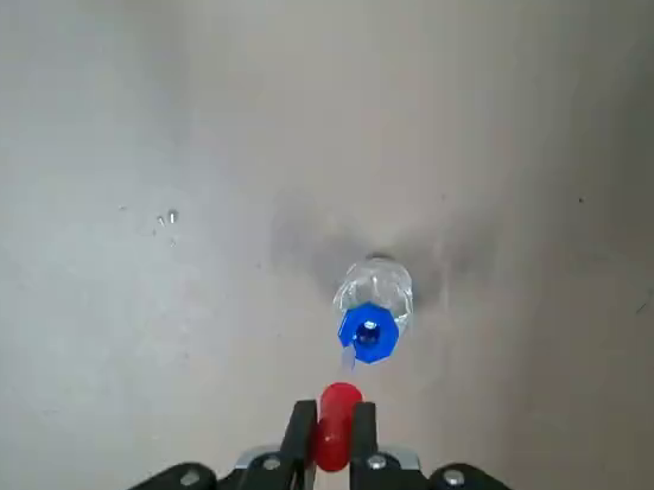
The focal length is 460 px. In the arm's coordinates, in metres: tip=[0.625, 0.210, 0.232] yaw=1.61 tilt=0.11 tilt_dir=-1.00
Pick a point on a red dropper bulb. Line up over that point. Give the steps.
Red dropper bulb: pixel (336, 420)
Spot straight below the gripper: (337, 423)
Error right in the image ≈ 0.001 m
Error up in the image ≈ 0.007 m
Image right, in the arm's axes = (cos(yaw), sin(yaw)) = (cos(1.61), sin(1.61)) = (-0.039, 0.999)
Image up, in the arm's axes = (-sin(yaw), cos(yaw)) = (-0.999, -0.039)
Move = error right * image right + error up * image up = 0.001 * (-0.039, 0.999) + 0.007 * (-0.999, -0.039) = (-0.007, 0.001) m
New position = tip + move = (0.625, 0.210) + (-0.007, 0.001) = (0.618, 0.211) m
Distance to move = sqrt((-0.007)^2 + 0.001^2) = 0.007 m
Already lined up (within 0.02 m)? 0.007 < 0.02, so yes
